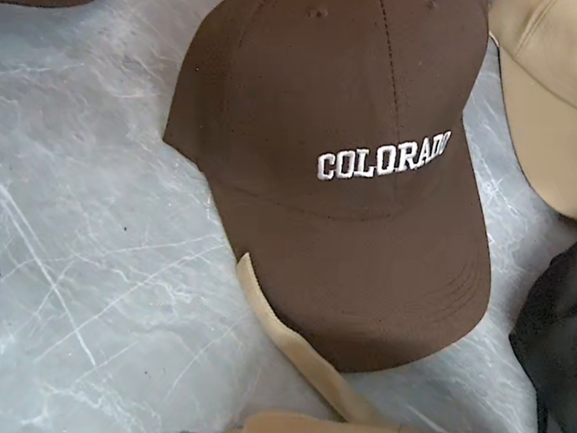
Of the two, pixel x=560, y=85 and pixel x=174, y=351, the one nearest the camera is pixel x=174, y=351.
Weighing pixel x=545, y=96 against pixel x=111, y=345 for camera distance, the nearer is pixel x=111, y=345.
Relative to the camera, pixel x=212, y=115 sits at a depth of 309 mm.
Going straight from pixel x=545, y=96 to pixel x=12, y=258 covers 338 mm.
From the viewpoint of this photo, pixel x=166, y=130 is 341 mm away.
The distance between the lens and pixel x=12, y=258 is 323 mm.
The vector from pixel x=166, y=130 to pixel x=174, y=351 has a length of 113 mm.
